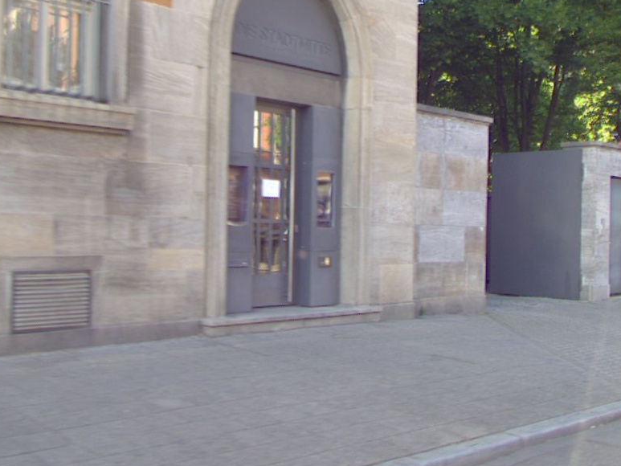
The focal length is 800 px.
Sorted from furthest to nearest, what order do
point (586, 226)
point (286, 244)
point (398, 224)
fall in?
point (586, 226), point (398, 224), point (286, 244)

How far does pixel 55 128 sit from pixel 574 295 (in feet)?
40.2

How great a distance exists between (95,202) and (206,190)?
4.80 feet

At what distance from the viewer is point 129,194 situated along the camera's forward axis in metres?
8.10

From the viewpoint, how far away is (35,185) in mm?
7310

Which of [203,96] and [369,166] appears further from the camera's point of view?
[369,166]

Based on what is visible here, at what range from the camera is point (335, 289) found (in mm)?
10795

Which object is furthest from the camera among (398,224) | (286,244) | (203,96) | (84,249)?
(398,224)

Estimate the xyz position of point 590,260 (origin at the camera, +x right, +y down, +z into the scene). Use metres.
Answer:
(5.61, 0.53, 16.88)

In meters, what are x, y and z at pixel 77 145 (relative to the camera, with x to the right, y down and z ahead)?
(-2.29, -0.83, 7.64)

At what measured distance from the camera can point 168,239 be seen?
8.46m

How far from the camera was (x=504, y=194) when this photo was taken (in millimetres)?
18097

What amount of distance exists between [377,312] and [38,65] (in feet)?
18.0

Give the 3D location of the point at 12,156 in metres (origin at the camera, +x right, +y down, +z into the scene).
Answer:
(-2.77, -0.68, 7.15)

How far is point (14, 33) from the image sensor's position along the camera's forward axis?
24.4 ft

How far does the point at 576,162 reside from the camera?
17.0 metres

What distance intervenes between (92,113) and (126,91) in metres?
0.51

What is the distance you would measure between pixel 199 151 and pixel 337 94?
2.76 m

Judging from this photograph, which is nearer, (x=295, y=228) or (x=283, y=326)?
(x=283, y=326)

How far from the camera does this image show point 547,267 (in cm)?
1742

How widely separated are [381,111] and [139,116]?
4.01m

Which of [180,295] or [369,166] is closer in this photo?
[180,295]

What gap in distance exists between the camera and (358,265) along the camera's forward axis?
10796 mm
